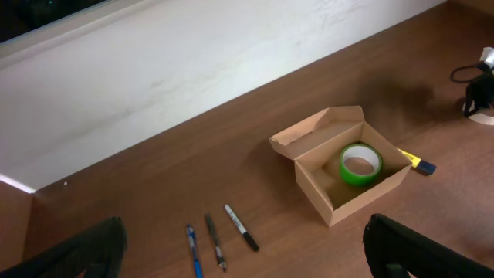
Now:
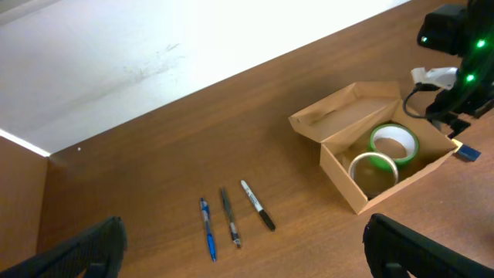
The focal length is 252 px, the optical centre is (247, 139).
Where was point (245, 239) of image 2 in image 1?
[230, 261]
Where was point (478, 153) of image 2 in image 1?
[435, 167]
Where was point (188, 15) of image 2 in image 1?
[171, 55]
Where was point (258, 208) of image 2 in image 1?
[242, 231]
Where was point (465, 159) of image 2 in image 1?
[424, 173]
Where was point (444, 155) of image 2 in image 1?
[402, 169]
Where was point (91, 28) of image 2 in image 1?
[81, 70]
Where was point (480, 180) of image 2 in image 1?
[439, 191]
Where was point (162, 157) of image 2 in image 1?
[148, 187]
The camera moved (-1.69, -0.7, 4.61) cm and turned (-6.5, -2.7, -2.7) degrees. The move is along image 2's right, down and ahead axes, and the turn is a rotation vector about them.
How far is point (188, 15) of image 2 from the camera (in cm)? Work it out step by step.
Same point in image 1: (171, 55)
Lens distortion: small
With the camera's turn undone = (171, 55) rotated by (6.5, 2.7, 2.7) degrees = (185, 20)
Parallax in y = 20 − 15 = 5 px, too small to triangulate
Depth by eye ≈ 59.5 cm
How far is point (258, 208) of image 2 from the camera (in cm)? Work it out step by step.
Same point in image 1: (242, 231)
Lens distortion: small
With the camera's turn undone = (242, 231) rotated by (6.5, 2.7, 2.7) degrees = (250, 200)
Parallax in x = 250 − 258 = -8 px, too small to triangulate
Depth by eye ≈ 54.6 cm
